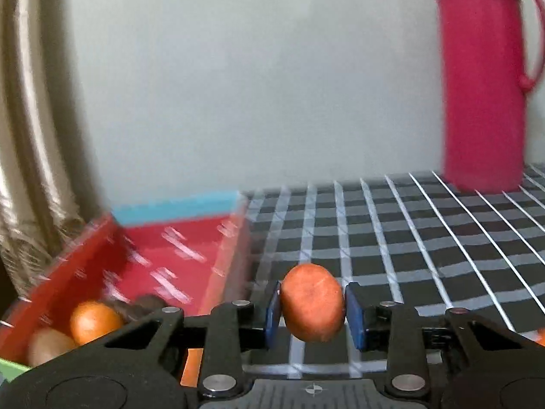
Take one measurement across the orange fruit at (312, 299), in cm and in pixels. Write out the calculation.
True span ≈ 3.3 cm
Edges: (312, 263), (312, 342)
Apparent span = 342 - 263 = 79 px
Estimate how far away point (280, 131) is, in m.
0.499
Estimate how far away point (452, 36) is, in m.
0.346
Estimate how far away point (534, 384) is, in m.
0.050
